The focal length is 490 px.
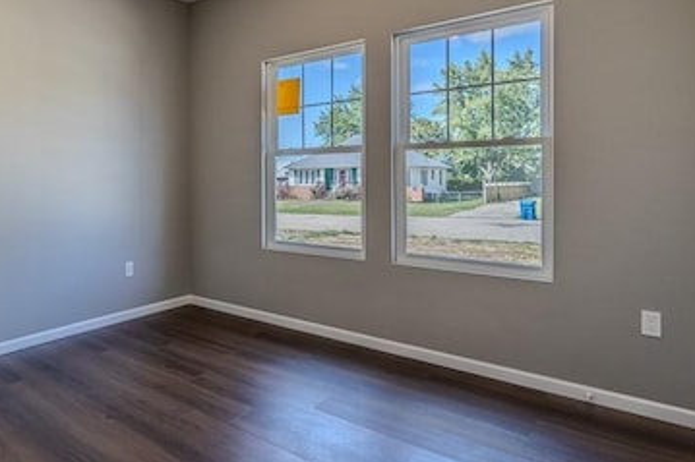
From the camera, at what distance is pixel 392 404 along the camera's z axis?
2741mm

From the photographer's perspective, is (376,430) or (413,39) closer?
(376,430)

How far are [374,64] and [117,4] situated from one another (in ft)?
6.85

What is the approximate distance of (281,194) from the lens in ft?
13.1

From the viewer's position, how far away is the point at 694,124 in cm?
263

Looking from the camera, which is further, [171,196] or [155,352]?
[171,196]

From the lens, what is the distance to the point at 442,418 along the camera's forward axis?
2642 mm

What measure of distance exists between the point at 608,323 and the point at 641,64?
1.29m

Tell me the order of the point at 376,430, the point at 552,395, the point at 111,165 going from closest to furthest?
the point at 376,430 → the point at 552,395 → the point at 111,165

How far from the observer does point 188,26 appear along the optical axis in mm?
4172

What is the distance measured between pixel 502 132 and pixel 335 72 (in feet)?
4.15

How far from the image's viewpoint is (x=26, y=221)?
9.89 feet

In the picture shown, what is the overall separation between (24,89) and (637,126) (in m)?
3.58

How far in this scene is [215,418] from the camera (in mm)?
2432

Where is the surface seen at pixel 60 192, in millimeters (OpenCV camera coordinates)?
(-2079, -274, 3228)

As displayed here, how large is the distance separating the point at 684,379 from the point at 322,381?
169 centimetres

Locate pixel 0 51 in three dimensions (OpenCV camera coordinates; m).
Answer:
(-2.26, -1.17, 2.74)

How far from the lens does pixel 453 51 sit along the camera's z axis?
3180 mm

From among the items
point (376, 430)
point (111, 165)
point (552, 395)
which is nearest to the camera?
point (376, 430)

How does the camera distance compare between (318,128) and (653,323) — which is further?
(318,128)

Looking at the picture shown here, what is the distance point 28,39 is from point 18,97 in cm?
41

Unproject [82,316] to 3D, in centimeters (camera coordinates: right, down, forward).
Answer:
(-199, 64, 346)

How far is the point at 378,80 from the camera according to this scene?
339 cm
